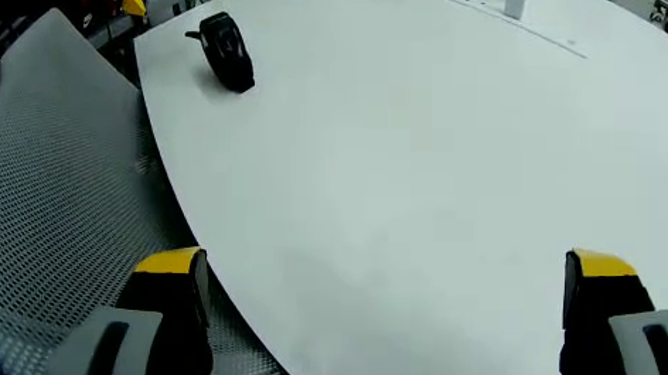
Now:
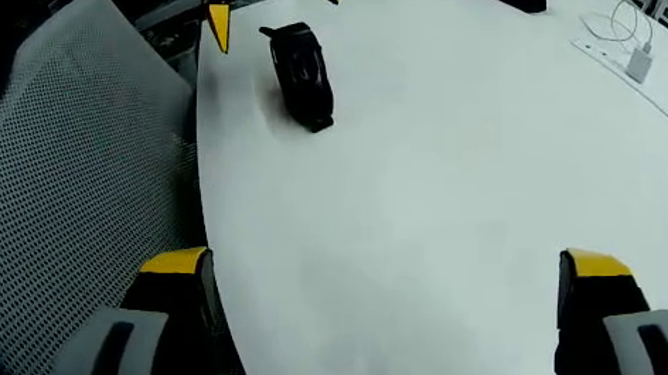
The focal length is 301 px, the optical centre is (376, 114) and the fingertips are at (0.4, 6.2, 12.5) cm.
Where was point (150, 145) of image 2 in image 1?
[118, 147]
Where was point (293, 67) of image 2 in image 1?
[219, 43]
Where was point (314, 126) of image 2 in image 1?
[240, 88]
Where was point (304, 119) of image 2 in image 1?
[233, 84]
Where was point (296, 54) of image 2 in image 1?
[221, 32]
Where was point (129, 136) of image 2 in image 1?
[99, 141]
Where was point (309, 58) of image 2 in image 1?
[231, 35]
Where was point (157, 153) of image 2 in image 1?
[125, 155]
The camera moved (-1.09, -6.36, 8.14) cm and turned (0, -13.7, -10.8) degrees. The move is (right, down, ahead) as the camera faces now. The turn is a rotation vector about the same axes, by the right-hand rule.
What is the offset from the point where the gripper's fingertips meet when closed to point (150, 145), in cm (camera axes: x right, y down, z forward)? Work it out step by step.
Same point in image 1: (118, 147)
Lens distortion: too large to triangulate
Depth by eye ≈ 23.7 cm
Right of the camera ≈ -22.5 cm
Down from the camera ≈ 3.1 cm
From the fingertips = (right, down, depth) - fingertips = (-22.5, 3.1, 23.7) - (0.4, 6.2, 12.5) = (-22.9, -3.1, 11.2) cm
Between the fingers? no
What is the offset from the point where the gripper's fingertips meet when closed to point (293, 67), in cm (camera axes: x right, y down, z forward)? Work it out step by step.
Same point in image 1: (219, 43)
Lens distortion: too large to triangulate
Depth by eye ≈ 26.6 cm
Right of the camera ≈ -7.6 cm
Down from the camera ≈ -4.3 cm
From the fingertips = (right, down, depth) - fingertips = (-7.6, -4.3, 26.6) - (0.4, 6.2, 12.5) = (-8.0, -10.5, 14.1) cm
Between the fingers? no
